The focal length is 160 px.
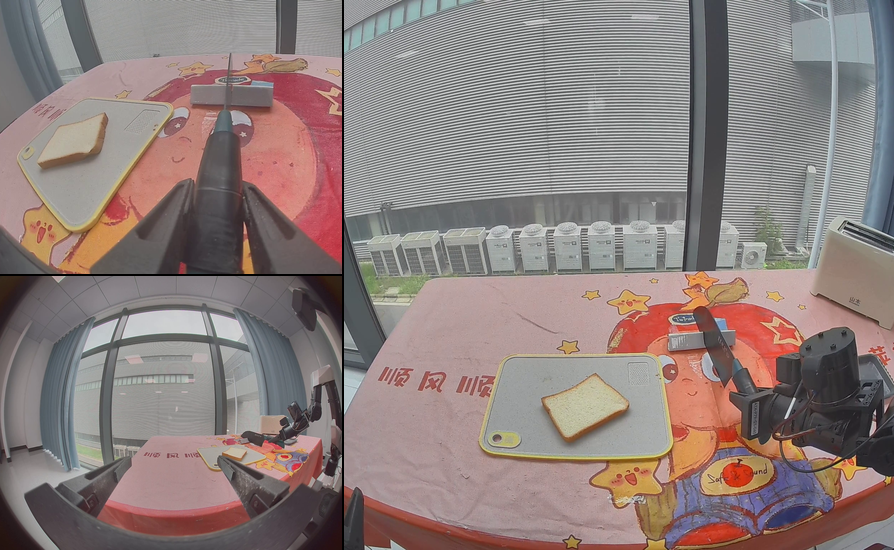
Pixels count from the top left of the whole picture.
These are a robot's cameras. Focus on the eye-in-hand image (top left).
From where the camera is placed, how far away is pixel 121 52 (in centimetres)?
115.9

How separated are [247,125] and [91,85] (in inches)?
17.34

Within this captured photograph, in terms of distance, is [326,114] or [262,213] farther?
[326,114]

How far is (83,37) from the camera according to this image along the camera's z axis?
44.98 inches

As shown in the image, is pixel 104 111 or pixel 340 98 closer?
pixel 340 98

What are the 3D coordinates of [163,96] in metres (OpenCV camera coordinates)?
(-0.015, -0.068, 0.276)

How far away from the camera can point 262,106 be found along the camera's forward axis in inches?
7.29

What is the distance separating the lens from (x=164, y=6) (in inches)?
29.29

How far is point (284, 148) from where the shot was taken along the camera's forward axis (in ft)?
0.437

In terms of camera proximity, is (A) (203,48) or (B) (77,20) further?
(B) (77,20)

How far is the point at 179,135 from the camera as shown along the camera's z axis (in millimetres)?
194

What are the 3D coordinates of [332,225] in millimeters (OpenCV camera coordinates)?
(105, 73, 72)

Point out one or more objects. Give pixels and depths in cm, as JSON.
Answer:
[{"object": "grey cutting board", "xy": [108, 160], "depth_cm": 18.9}, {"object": "grey knife holder", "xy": [231, 94], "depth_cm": 19.3}]

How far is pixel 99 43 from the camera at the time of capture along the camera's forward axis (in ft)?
4.005

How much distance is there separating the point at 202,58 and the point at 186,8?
561 mm

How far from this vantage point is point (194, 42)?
0.811 metres

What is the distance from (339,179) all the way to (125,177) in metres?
0.199

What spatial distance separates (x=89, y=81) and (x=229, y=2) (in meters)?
0.716
